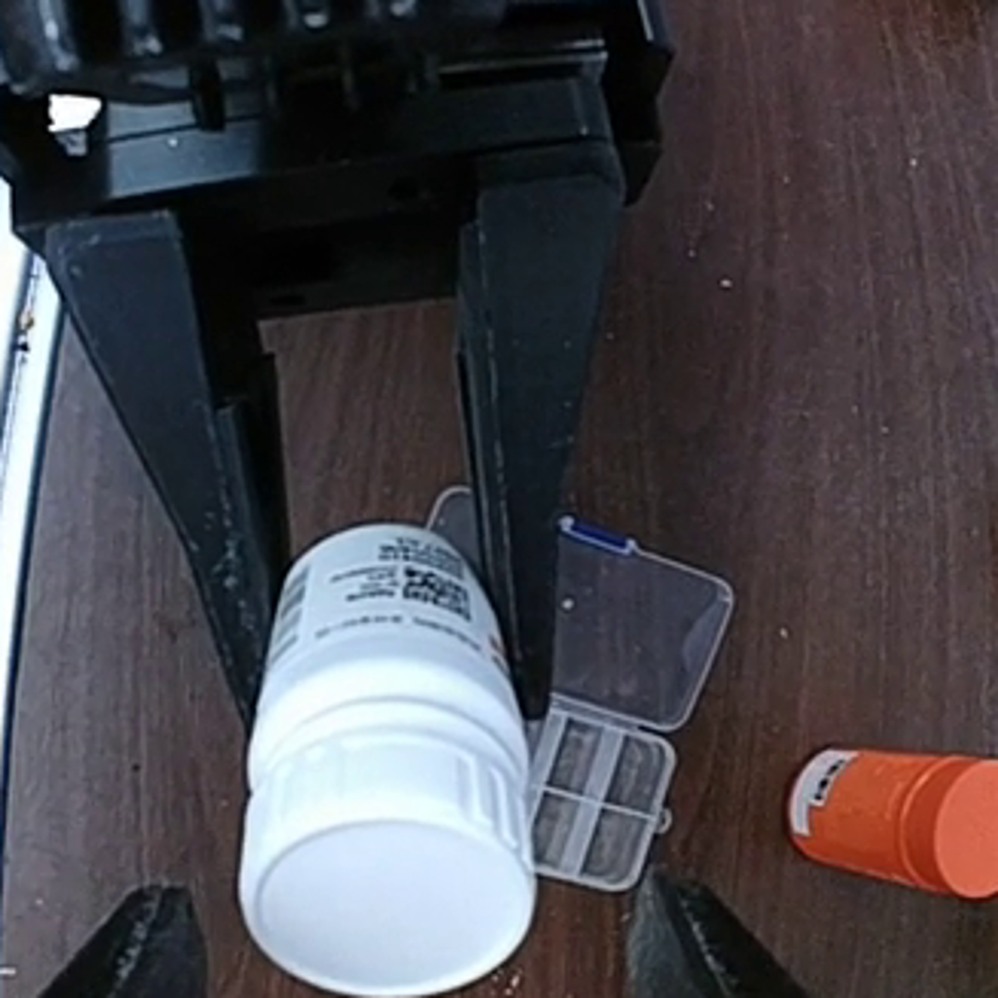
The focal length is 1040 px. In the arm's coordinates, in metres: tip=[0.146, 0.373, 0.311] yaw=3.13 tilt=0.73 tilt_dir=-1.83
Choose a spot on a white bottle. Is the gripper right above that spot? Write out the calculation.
White bottle: pixel (383, 871)
Spot straight below the gripper: (419, 936)
Gap right in the picture ≈ -0.004 m
Gap up in the picture ≈ 0.008 m
Picture right, in the arm's axes = (cos(yaw), sin(yaw)) = (cos(3.13), sin(3.13)) = (-1.000, 0.012)
Picture up, in the arm's axes = (-sin(yaw), cos(yaw)) = (-0.012, -1.000)
Move = gap right · picture right + gap up · picture up = -0.004 · (-1.000, 0.012) + 0.008 · (-0.012, -1.000) = (0.004, -0.008) m
Goal = tip + move = (0.146, 0.373) + (0.004, -0.008) = (0.150, 0.365) m
Length of the move = √(0.004² + (-0.008)²) = 0.009 m
Lined up (within 0.02 m)? 0.009 < 0.02, so yes
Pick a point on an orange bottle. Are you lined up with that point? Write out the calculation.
Orange bottle: pixel (947, 825)
Spot straight below the gripper: (419, 936)
Gap right in the picture ≈ 0.229 m
Gap up in the picture ≈ -0.036 m (measured parallel to the ground, though from here the point appears above the landing spot)
Picture right, in the arm's axes = (cos(yaw), sin(yaw)) = (cos(3.13), sin(3.13)) = (-1.000, 0.012)
Picture up, in the arm's axes = (-sin(yaw), cos(yaw)) = (-0.012, -1.000)
Move = gap right · picture right + gap up · picture up = 0.229 · (-1.000, 0.012) + (-0.036) · (-0.012, -1.000) = (-0.229, 0.039) m
Goal = tip + move = (0.146, 0.373) + (-0.229, 0.039) = (-0.083, 0.412) m
Length of the move = √((-0.229)² + 0.039²) = 0.232 m
Lined up (within 0.02 m)? 0.232 ≥ 0.02, so no
